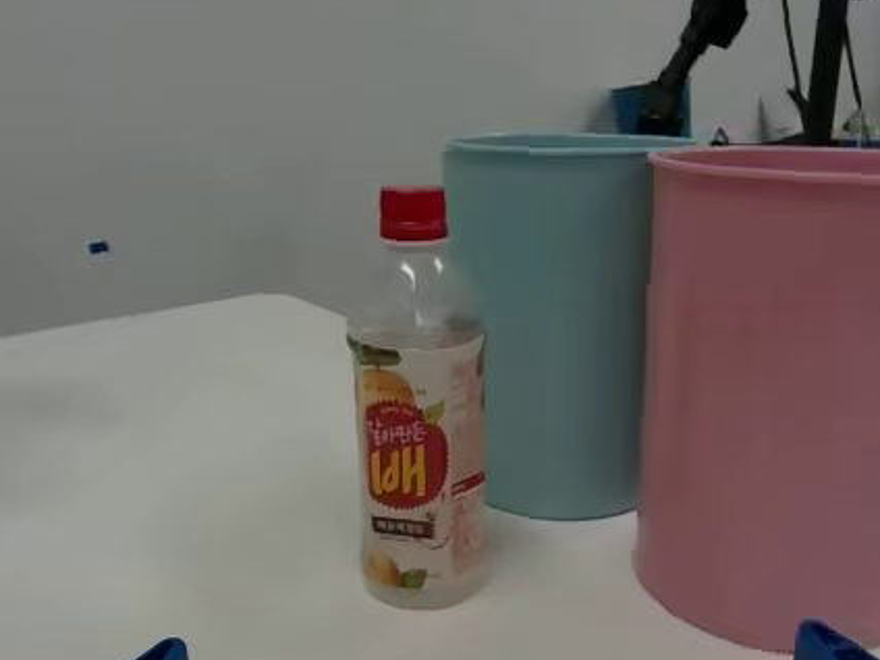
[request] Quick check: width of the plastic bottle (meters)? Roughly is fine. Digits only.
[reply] 0.06
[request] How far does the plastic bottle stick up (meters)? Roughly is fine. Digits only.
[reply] 0.20
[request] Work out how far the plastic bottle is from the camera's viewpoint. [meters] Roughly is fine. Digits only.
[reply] 0.37
